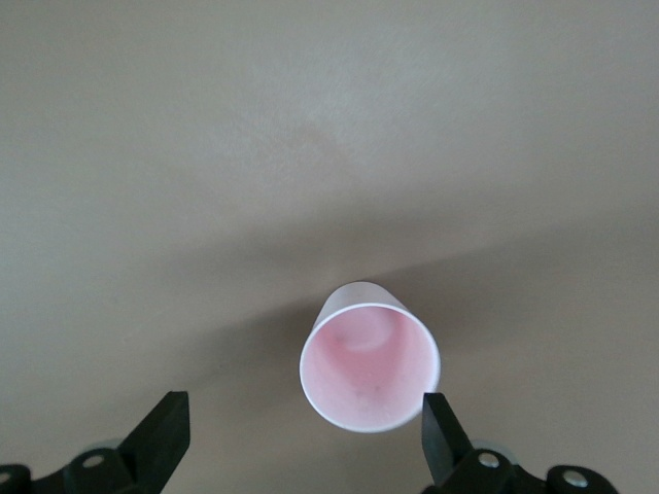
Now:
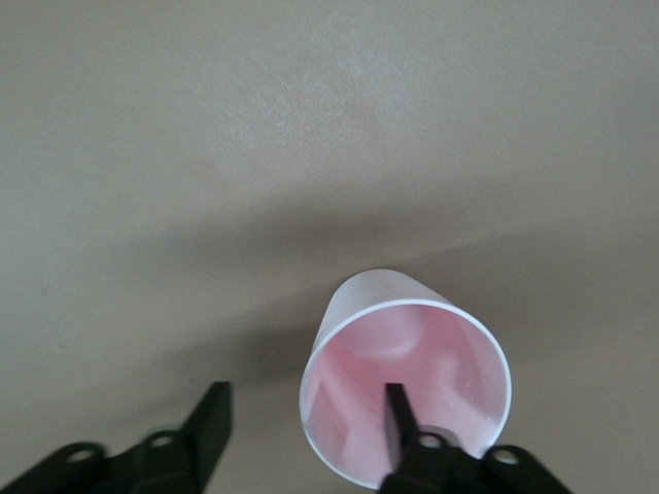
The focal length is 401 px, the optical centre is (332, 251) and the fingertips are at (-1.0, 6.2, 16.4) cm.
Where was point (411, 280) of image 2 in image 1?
[382, 290]
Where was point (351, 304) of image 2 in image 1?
[336, 305]
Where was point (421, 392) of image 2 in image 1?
[389, 371]
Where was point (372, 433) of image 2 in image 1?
[353, 399]
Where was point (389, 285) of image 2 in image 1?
[361, 294]
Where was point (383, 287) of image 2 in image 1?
[357, 295]
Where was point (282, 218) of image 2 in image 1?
[282, 240]
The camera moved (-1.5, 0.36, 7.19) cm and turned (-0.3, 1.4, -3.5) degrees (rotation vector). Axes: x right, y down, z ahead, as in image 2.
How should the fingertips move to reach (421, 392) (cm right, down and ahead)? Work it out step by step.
Same point in image 1: (389, 371)
Lens distortion: small
With the camera's turn undone = (389, 371) rotated by (0.3, -1.4, 3.5) degrees = (372, 371)
Disparity in x = 372 − 421 = -49 px
Pixels from centre = 372 − 332 = 40 px
Depth = (focal length × move right − pixels from centre × move ahead) ÷ disparity = (401 × (-1.5) − 40 × 7.19) ÷ (-49) = (-601.5 − 287.6) ÷ (-49) = -889.1 ÷ (-49) = 18.1 cm
Right of the camera = (x − centre x) × depth ÷ focal length = (421 − 332) × 18.1 ÷ 401 = 4.0 cm
Down from the camera = (y − centre y) × depth ÷ focal length = (392 − 251) × 18.1 ÷ 401 = 6.4 cm
From the fingertips = (right, down, depth) − fingertips = (4.0, 6.4, 18.1) − (-1.0, 6.2, 16.4) = (5.0, 0.2, 1.7) cm
If I closed now, would that point be between the fingertips? no
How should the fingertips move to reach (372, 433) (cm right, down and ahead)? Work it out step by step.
Same point in image 1: (353, 399)
Lens distortion: small
With the camera's turn undone = (353, 399) rotated by (0.3, -1.4, 3.5) degrees = (334, 397)
Disparity in x = 334 − 372 = -38 px
Pixels from centre = 334 − 332 = 2 px
Depth = (focal length × move right − pixels from centre × move ahead) ÷ disparity = (401 × (-1.5) − 2 × 7.19) ÷ (-38) = (-601.5 − 14.38) ÷ (-38) = -615.88 ÷ (-38) = 16.2 cm
Right of the camera = (x − centre x) × depth ÷ focal length = (372 − 332) × 16.2 ÷ 401 = 1.6 cm
Down from the camera = (y − centre y) × depth ÷ focal length = (433 − 251) × 16.2 ÷ 401 = 7.4 cm
From the fingertips = (right, down, depth) − fingertips = (1.6, 7.4, 16.2) − (-1.0, 6.2, 16.4) = (2.6, 1.2, -0.2) cm
If I closed now, would that point be between the fingertips? maybe
